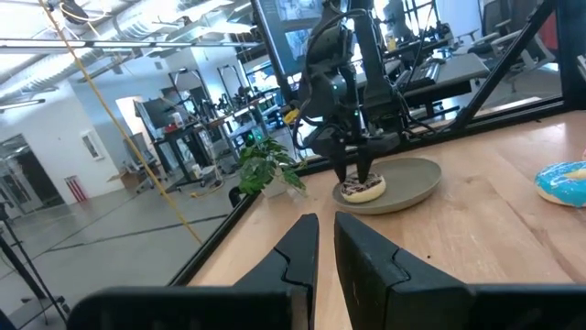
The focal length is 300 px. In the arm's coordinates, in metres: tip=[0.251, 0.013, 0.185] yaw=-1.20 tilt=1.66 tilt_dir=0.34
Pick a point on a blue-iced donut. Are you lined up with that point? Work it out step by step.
Blue-iced donut: pixel (560, 181)
Spot straight below the gripper: below the picture
Offset right in the picture ~ 0.278 m
Offset up in the picture ~ 0.242 m
Picture right, in the arm's axes = (cos(yaw), sin(yaw)) = (cos(-1.20), sin(-1.20)) = (0.362, -0.932)
Picture up, in the arm's axes = (-sin(yaw), cos(yaw)) = (0.932, 0.362)
Move = offset right * picture right + offset up * picture up = 0.278 * (0.362, -0.932) + 0.242 * (0.932, 0.362) = (0.326, -0.171) m
Target = tip + move = (0.251, 0.013) + (0.326, -0.171) = (0.577, -0.158) m
Length of the move = sqrt(0.326**2 + (-0.171)**2) = 0.368 m
Lined up (within 0.02 m)? 0.368 >= 0.02, so no
